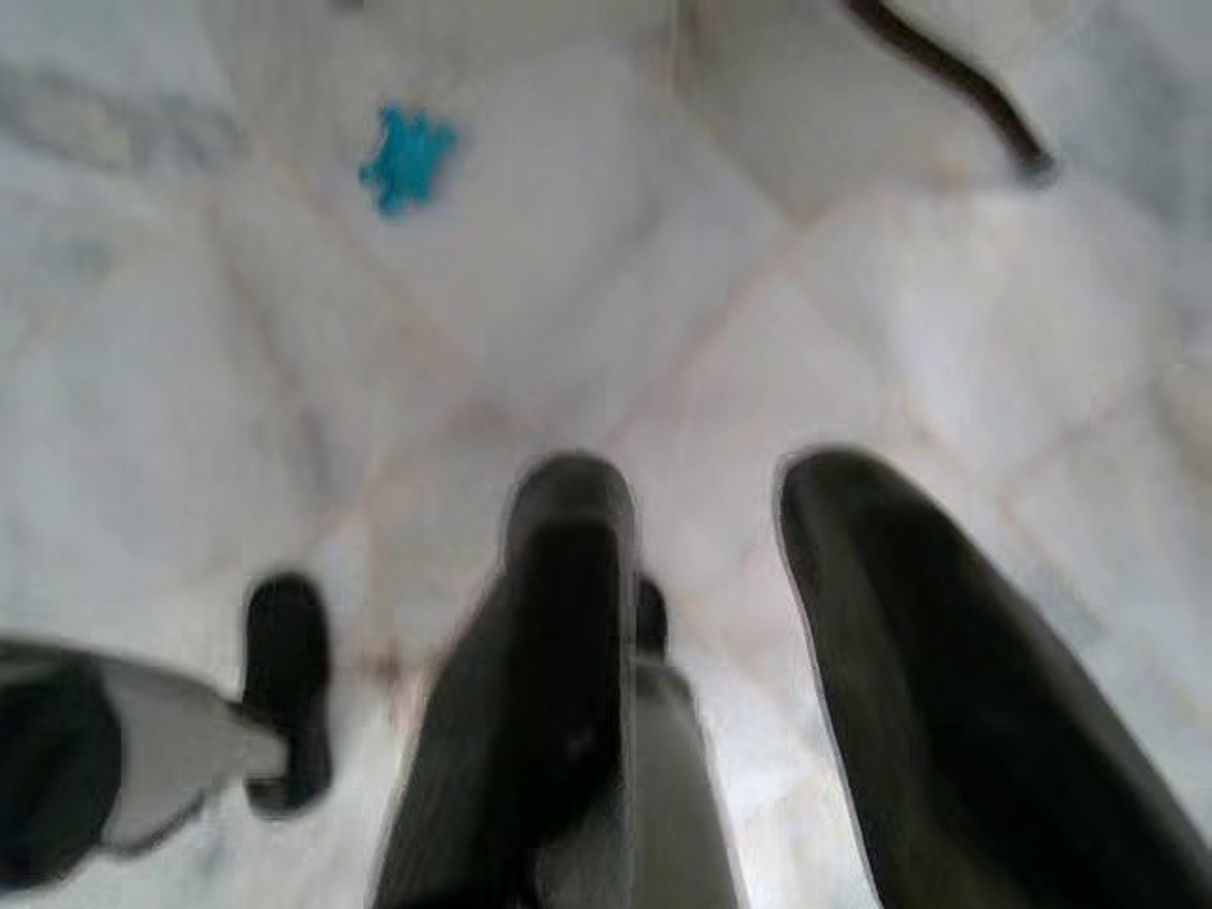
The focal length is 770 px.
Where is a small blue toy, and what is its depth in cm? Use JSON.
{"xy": [413, 146], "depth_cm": 62.5}
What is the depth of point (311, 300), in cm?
64.6
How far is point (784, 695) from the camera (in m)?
0.627
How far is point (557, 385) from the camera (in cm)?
63.6
